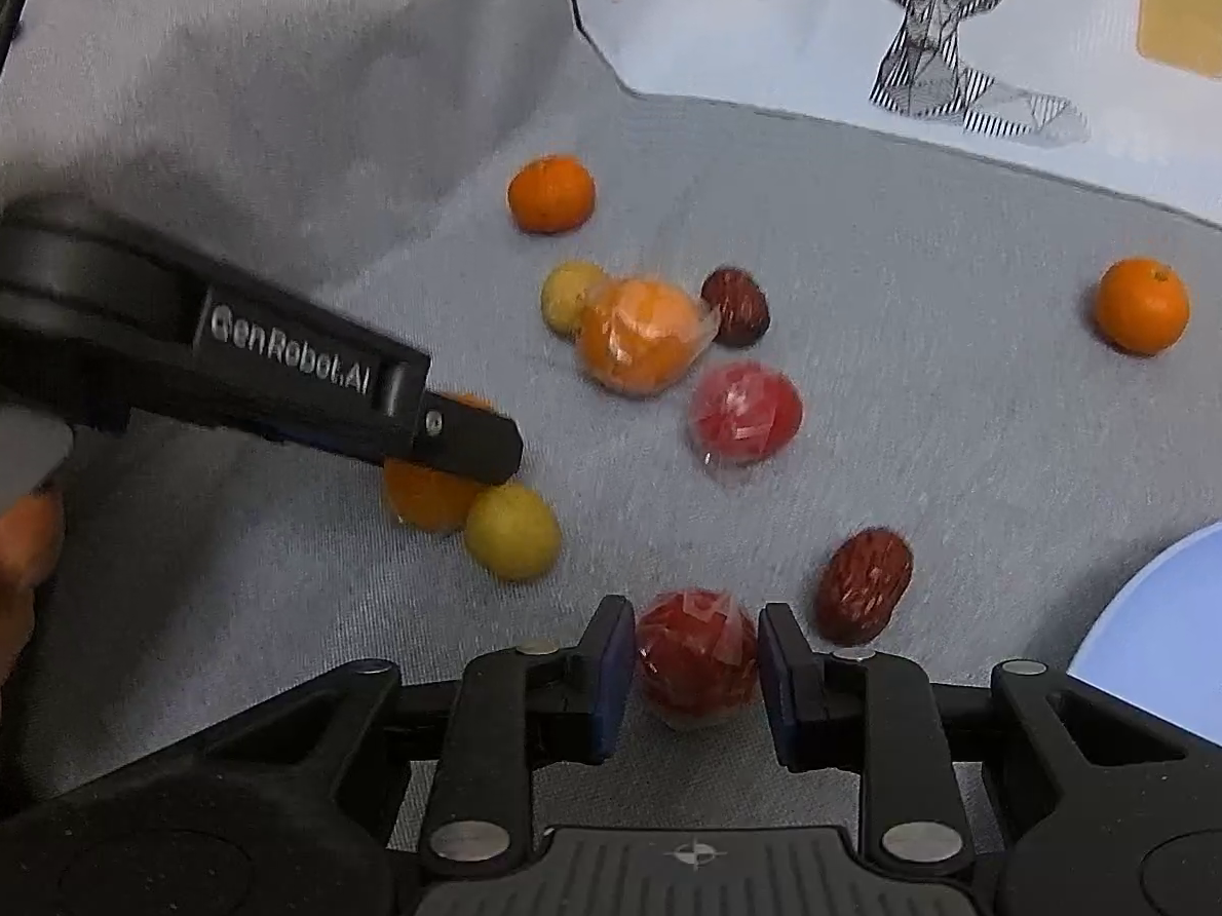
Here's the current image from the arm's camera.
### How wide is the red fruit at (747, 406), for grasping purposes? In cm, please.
3 cm

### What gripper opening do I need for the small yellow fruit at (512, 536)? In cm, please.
3 cm

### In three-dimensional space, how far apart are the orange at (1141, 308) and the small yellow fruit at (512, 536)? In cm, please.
23 cm

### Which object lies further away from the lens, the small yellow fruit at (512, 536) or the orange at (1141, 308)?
The orange

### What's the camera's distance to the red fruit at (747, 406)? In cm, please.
22 cm

